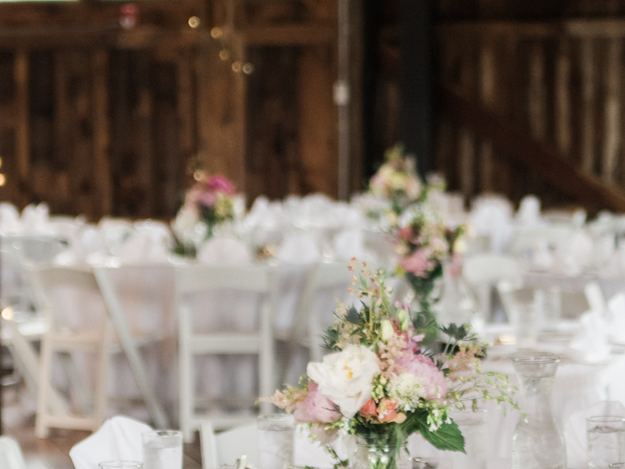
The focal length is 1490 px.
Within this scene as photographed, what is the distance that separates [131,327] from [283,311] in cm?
80

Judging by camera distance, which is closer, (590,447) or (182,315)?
(590,447)

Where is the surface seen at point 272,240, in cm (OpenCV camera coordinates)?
(-26, 4, 972)

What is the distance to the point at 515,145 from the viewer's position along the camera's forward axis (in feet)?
43.4

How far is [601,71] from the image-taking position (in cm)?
1309

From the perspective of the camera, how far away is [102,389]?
7.57 m

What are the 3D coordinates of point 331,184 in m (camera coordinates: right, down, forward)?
(0.18, -0.45, 13.54)

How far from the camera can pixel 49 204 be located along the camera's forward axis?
47.3 feet

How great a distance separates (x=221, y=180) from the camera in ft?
26.9

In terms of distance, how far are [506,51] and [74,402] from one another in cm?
648

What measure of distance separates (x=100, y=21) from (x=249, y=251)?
6285mm

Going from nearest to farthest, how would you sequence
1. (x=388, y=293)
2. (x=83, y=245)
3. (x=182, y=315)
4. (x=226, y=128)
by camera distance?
(x=388, y=293) < (x=182, y=315) < (x=83, y=245) < (x=226, y=128)

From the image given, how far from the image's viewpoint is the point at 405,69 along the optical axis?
517 inches

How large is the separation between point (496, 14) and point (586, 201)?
6.13ft

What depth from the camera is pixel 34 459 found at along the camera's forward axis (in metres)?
7.04

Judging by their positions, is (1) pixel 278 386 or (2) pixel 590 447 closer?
(2) pixel 590 447

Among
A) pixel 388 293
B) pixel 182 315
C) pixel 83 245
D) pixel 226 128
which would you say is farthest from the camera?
pixel 226 128

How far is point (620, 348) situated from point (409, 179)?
4.02 meters

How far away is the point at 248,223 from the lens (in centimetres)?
983

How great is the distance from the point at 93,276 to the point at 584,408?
3843 millimetres

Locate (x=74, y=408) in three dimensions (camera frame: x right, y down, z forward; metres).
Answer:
(-1.28, 0.94, 8.16)

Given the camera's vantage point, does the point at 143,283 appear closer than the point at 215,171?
Yes

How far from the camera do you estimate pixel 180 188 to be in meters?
14.0
